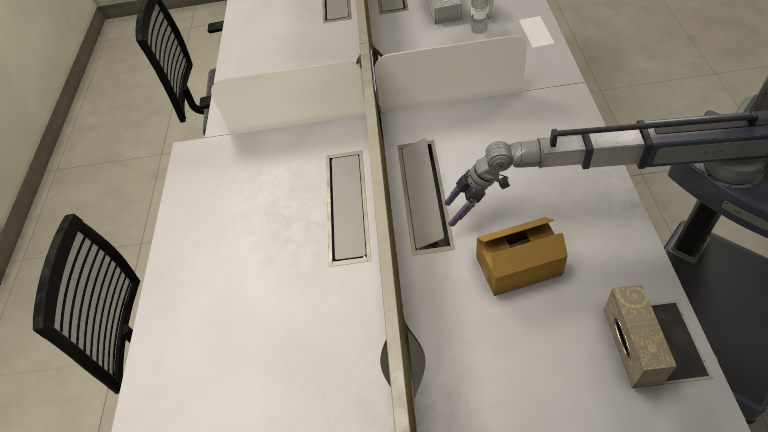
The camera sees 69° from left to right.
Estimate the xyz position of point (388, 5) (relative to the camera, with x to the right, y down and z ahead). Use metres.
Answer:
(0.019, -0.882, 2.323)

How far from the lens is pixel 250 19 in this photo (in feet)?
7.84

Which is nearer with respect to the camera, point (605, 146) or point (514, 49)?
point (605, 146)

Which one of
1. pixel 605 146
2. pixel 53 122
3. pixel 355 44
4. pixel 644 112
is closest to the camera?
pixel 605 146

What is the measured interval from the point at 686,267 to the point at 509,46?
1.01 m

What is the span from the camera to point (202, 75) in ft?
11.29

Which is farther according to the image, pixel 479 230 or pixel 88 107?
pixel 88 107

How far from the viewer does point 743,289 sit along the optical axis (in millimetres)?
1901

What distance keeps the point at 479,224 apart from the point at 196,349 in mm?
848

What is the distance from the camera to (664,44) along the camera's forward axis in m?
3.10

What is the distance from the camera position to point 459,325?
1.42 metres

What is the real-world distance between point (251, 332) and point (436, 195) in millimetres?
647

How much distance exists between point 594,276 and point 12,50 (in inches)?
123.30

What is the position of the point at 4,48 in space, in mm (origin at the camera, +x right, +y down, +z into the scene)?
(-1988, -877, 2902)

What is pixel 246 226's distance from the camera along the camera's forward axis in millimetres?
1696

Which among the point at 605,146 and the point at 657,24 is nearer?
the point at 605,146

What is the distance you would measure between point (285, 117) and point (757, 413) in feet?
5.77

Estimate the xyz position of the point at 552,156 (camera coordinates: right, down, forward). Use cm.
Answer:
(41.5, -14.6, 136.4)

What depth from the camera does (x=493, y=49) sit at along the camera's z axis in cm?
176.4

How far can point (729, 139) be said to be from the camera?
129.9 centimetres

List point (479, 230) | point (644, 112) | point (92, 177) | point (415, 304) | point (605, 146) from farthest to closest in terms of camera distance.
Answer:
1. point (92, 177)
2. point (644, 112)
3. point (479, 230)
4. point (415, 304)
5. point (605, 146)

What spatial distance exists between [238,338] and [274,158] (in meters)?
0.65

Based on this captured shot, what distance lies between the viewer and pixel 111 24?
3931 mm
